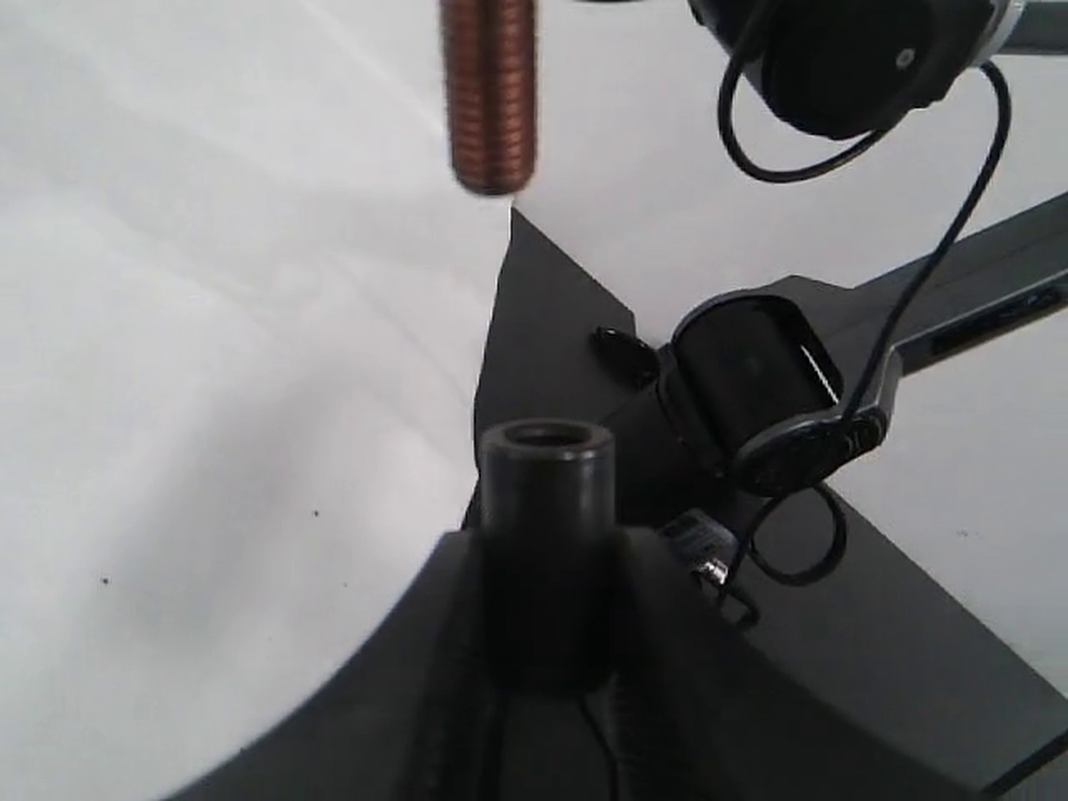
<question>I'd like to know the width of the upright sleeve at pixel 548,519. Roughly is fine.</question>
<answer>The upright sleeve at pixel 548,519: about 0.02m.</answer>
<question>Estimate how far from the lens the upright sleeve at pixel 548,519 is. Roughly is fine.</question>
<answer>0.10m.</answer>
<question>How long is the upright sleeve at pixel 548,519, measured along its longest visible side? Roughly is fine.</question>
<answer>I'd put the upright sleeve at pixel 548,519 at 0.04m.</answer>
